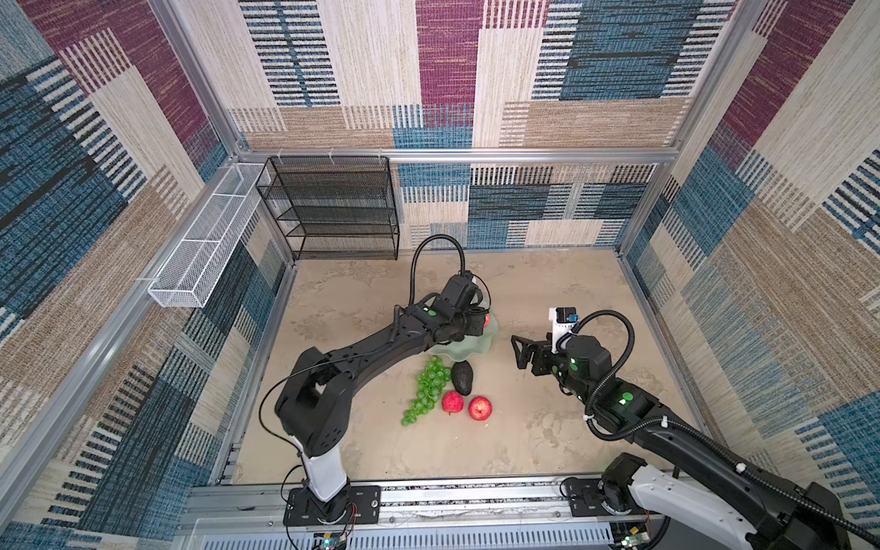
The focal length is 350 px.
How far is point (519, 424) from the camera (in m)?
0.857
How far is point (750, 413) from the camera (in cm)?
76.2
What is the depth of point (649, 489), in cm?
60.7
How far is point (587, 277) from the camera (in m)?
1.155
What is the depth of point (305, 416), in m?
0.474
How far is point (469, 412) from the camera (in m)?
0.843
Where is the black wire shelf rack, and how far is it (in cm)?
(327, 208), 113.0 cm
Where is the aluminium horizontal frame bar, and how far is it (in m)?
(518, 153), 1.008 m
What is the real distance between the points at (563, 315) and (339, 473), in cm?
50.8
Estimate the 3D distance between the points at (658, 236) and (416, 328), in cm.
88.3
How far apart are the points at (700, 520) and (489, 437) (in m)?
0.424
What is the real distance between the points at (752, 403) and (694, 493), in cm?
34.6
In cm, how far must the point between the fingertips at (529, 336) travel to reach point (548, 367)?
11.1
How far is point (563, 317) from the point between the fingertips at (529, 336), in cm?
13.6
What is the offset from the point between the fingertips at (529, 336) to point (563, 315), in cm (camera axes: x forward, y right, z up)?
-12.1, 3.6, 5.8
